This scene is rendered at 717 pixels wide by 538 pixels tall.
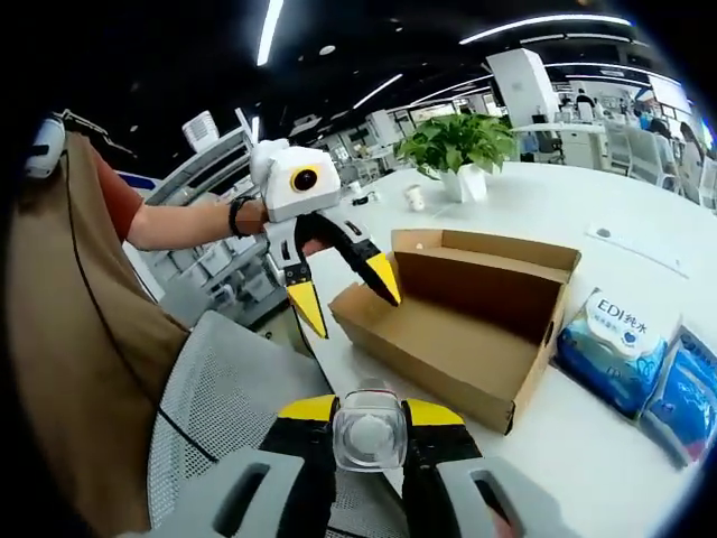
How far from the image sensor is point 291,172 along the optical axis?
7.15 inches

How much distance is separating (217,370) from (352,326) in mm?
187

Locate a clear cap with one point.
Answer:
[370, 435]

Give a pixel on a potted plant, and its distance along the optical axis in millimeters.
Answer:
(456, 146), 551 millimeters

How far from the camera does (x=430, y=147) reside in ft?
1.942

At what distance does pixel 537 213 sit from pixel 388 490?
0.649 m

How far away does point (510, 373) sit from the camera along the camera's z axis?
0.234 metres

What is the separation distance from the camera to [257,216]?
257 mm

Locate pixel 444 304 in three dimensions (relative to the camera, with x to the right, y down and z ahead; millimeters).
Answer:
(123, 25, 380)

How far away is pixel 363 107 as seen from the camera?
15.357ft

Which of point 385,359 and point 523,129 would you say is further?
point 523,129

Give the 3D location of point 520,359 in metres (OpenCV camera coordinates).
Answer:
(0.185, 0.087, 0.242)

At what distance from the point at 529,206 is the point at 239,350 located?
0.727 m

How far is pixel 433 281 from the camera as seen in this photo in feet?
1.232

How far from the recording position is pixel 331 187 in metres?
0.214

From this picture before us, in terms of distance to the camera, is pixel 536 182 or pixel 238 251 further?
pixel 238 251

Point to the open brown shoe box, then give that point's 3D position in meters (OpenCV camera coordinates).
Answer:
[462, 319], at (0.138, 0.046, 0.336)

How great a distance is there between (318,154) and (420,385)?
279 mm

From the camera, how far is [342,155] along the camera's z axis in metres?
5.462

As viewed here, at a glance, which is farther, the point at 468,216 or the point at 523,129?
the point at 523,129
